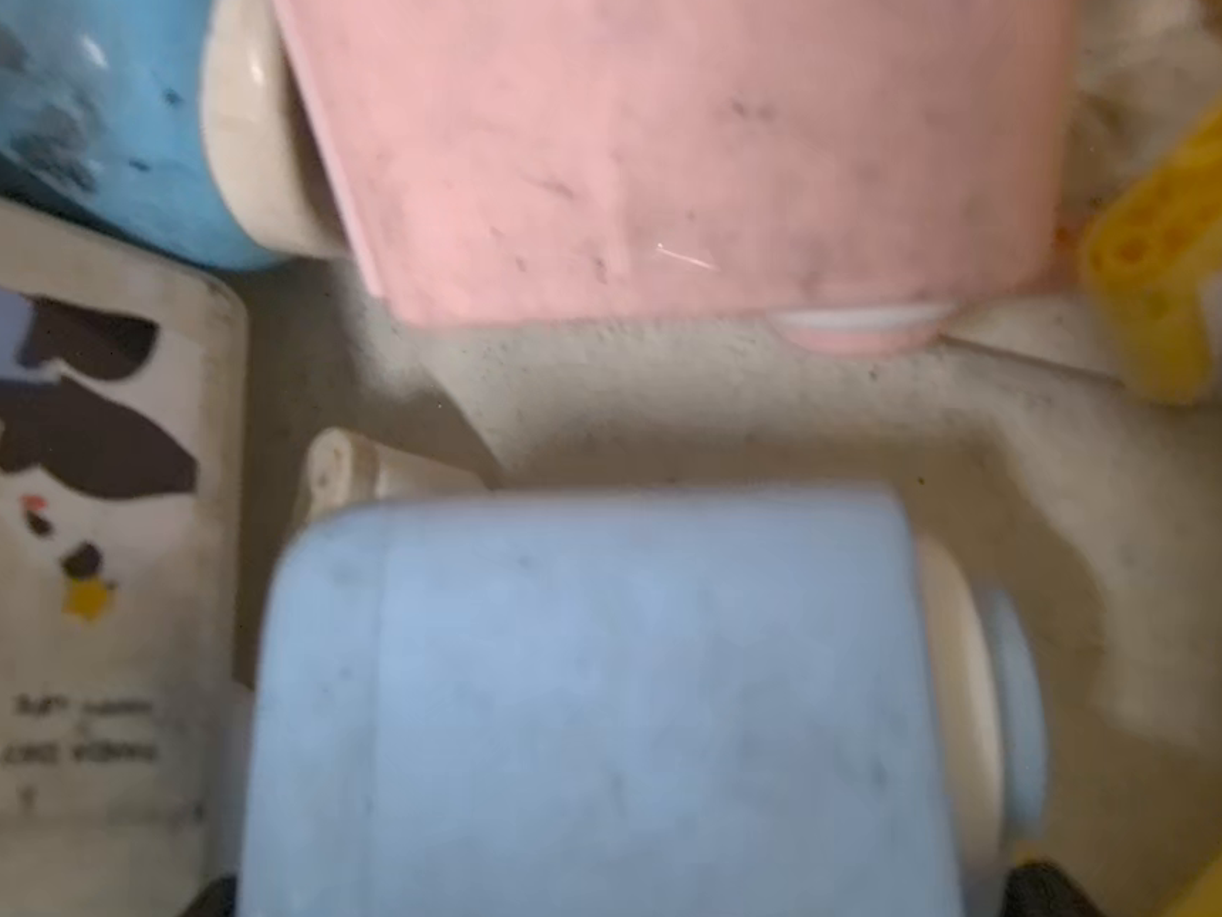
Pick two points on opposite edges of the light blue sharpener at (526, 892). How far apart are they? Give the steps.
Actual span ≈ 6.3 cm
Edges: (239, 892), (1002, 892)
Span in pixels = 1002 - 239 = 763 px
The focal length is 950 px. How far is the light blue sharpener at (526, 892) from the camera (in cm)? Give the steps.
Depth = focal length * actual span / span in pixels = 950 * 6.3 / 763 = 7.8 cm
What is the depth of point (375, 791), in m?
0.08
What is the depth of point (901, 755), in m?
0.08
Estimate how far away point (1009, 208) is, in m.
0.09
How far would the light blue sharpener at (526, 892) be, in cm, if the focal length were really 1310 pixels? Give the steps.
Depth = focal length * actual span / span in pixels = 1310 * 6.3 / 763 = 10.8 cm
